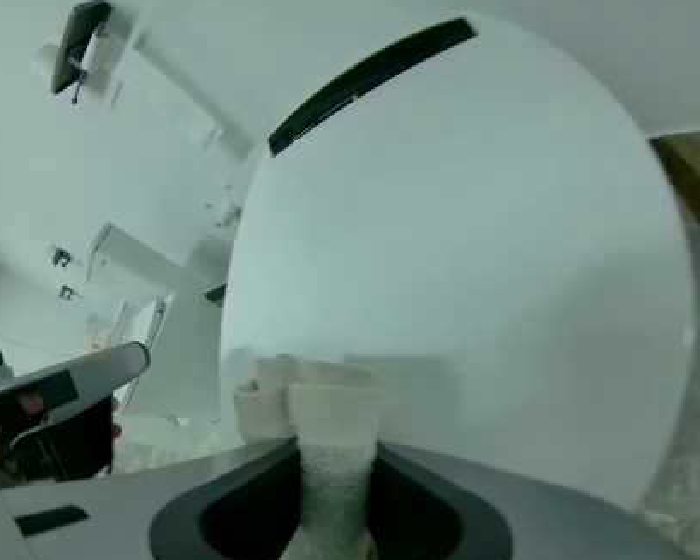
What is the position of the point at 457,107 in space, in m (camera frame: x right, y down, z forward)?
(0.086, -0.139, 0.185)

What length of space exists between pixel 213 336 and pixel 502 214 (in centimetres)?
100.6

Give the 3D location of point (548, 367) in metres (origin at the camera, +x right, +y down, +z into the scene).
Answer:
(0.083, 0.033, 0.090)

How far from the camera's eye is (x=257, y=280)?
244mm

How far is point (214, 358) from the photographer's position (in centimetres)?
88.4

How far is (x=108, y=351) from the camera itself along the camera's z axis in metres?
0.136

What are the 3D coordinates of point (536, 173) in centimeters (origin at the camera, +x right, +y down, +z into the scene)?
(10.4, -6.2, 12.7)

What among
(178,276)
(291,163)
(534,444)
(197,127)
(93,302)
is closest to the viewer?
(534,444)

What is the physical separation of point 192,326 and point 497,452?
0.981 meters

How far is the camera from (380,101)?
24.9 cm

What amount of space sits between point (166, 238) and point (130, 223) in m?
0.194

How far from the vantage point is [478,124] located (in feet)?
0.543

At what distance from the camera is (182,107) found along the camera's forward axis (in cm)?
51.8

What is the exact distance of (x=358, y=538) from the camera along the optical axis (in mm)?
77

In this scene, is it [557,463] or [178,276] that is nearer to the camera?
[557,463]

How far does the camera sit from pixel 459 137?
0.170 metres

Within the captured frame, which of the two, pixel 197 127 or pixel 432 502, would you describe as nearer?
pixel 432 502

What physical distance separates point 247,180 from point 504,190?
80.6 centimetres

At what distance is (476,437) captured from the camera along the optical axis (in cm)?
9.3

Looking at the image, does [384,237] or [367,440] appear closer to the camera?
[367,440]

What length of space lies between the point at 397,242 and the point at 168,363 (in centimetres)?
89.9

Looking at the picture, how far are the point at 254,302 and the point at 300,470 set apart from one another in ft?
0.573

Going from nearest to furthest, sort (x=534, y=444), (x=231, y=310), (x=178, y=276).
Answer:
1. (x=534, y=444)
2. (x=231, y=310)
3. (x=178, y=276)
